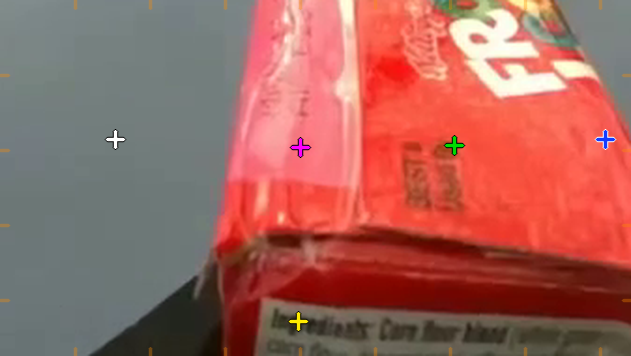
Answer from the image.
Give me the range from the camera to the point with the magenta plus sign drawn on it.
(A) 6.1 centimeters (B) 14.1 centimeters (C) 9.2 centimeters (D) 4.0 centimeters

A

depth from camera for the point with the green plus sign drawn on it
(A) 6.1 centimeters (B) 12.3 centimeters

A

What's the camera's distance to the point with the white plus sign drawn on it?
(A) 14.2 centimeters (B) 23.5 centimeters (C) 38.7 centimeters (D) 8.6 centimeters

B

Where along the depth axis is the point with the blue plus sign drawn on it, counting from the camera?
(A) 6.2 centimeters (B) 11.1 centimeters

A

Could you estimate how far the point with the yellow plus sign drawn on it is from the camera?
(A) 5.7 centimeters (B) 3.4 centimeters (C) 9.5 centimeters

A

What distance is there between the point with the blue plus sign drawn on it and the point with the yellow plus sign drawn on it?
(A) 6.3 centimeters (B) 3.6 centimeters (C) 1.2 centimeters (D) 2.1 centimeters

B

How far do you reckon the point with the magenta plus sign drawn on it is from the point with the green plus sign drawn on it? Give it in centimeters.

1.5 centimeters

